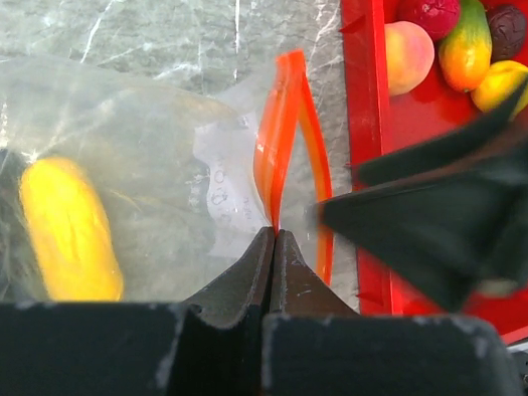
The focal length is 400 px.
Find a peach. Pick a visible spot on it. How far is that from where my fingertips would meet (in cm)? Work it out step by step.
Where the fingertips would meet: at (278, 238), depth ~ 14.9 cm
Peach: at (408, 42), depth ~ 38.8 cm
Ahead = object depth - fingertip depth = 38.8 - 14.9 = 23.9 cm
Right of the fingertips ~ 11.9 cm
Down from the fingertips ~ -16.5 cm
Total distance = sqrt(ahead**2 + right**2 + down**2) = sqrt(23.9**2 + 11.9**2 + (-16.5)**2) = 31.4 cm
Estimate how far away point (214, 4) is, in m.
0.370
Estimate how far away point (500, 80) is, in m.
0.480
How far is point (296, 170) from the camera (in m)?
0.409
